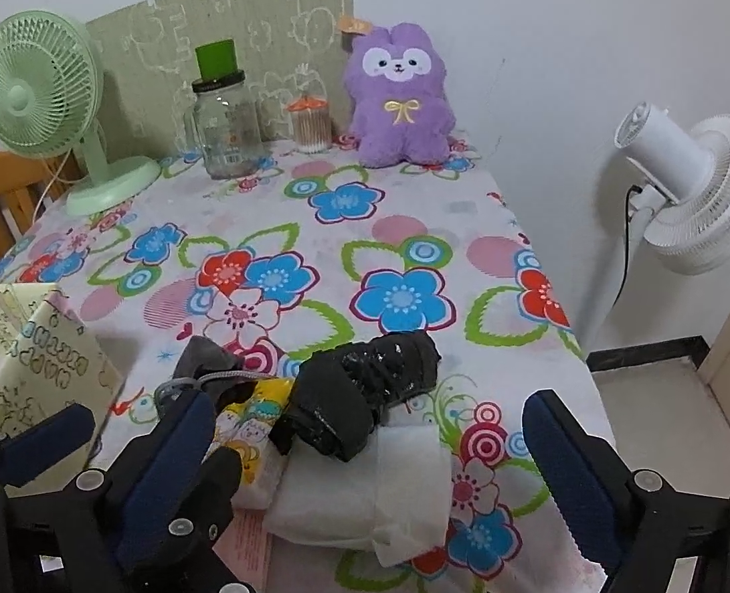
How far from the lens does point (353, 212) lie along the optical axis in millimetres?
425

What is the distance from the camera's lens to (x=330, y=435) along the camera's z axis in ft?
0.617

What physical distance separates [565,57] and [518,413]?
590 millimetres

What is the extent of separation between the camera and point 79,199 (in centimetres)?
50.2

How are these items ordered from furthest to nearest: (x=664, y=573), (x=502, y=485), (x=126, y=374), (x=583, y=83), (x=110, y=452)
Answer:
(x=583, y=83) > (x=126, y=374) > (x=110, y=452) > (x=502, y=485) > (x=664, y=573)

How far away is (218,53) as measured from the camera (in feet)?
1.397

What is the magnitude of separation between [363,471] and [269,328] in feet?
0.485

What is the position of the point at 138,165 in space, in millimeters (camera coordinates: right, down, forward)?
(-361, -205, 562)

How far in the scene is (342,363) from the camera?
21.3cm

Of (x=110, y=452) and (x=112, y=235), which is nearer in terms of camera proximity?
(x=110, y=452)

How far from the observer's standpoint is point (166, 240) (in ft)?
1.365

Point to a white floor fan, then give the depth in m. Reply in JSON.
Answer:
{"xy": [693, 183], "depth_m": 0.455}

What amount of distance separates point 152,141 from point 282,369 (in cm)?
57.0

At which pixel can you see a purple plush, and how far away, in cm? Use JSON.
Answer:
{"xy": [399, 90], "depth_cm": 47.0}

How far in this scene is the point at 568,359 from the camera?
0.856 feet

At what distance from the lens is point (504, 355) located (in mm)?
269

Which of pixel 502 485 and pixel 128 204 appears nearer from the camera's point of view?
pixel 502 485

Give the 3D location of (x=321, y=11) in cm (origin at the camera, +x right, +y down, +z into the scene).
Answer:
(-6.5, -41.6, 49.8)

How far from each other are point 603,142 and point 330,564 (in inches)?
29.78
